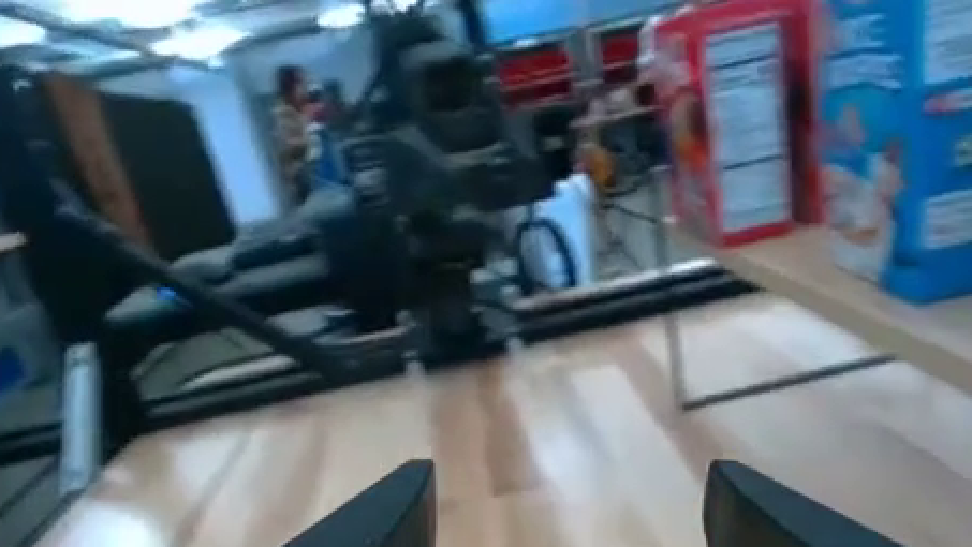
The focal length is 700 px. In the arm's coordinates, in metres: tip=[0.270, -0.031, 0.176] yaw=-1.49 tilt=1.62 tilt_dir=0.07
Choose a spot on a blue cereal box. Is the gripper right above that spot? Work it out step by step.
Blue cereal box: pixel (932, 61)
Where the gripper would land: below the picture
Error right in the picture ≈ 0.136 m
Error up in the picture ≈ 0.138 m
Picture right, in the arm's axes = (cos(yaw), sin(yaw)) = (cos(-1.49), sin(-1.49)) = (0.081, -0.997)
Picture up, in the arm's axes = (-sin(yaw), cos(yaw)) = (0.997, 0.081)
Move = error right · picture right + error up · picture up = 0.136 · (0.081, -0.997) + 0.138 · (0.997, 0.081) = (0.149, -0.124) m
New position = tip + move = (0.270, -0.031) + (0.149, -0.124) = (0.419, -0.155) m
Length of the move = √(0.149² + (-0.124)²) = 0.194 m
Lined up (within 0.02 m)? 0.194 ≥ 0.02, so no
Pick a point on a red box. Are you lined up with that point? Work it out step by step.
Red box: pixel (737, 46)
Where the gripper would land: below the picture
Error right in the picture ≈ 0.119 m
Error up in the picture ≈ 0.273 m
Picture right, in the arm's axes = (cos(yaw), sin(yaw)) = (cos(-1.49), sin(-1.49)) = (0.081, -0.997)
Picture up, in the arm's axes = (-sin(yaw), cos(yaw)) = (0.997, 0.081)
Move = error right · picture right + error up · picture up = 0.119 · (0.081, -0.997) + 0.273 · (0.997, 0.081) = (0.282, -0.097) m
New position = tip + move = (0.270, -0.031) + (0.282, -0.097) = (0.552, -0.128) m
Length of the move = √(0.282² + (-0.097)²) = 0.298 m
Lined up (within 0.02 m)? 0.298 ≥ 0.02, so no
